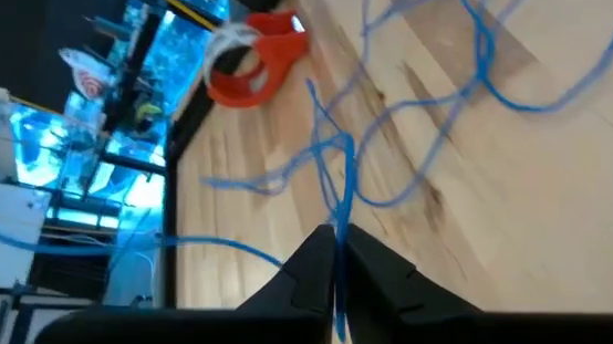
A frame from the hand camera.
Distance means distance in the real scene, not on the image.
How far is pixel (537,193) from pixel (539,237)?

About 0.023 m

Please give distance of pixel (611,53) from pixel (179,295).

About 0.555 m

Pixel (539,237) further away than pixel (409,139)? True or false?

False

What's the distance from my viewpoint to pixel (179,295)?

About 0.536 m

